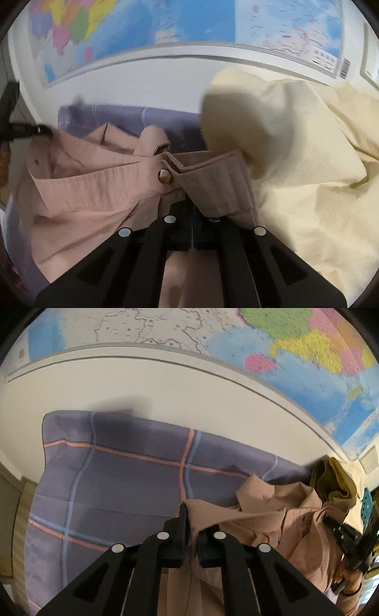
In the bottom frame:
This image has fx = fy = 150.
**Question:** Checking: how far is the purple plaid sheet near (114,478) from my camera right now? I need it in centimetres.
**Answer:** About 19 cm.

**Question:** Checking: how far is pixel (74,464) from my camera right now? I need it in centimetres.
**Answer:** About 17 cm.

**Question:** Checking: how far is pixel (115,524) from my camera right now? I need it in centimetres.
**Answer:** About 15 cm.

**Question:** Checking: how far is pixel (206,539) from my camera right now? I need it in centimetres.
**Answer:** About 8 cm.

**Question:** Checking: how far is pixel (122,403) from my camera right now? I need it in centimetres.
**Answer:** About 17 cm.

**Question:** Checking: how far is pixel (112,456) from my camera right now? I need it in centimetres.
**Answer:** About 21 cm.

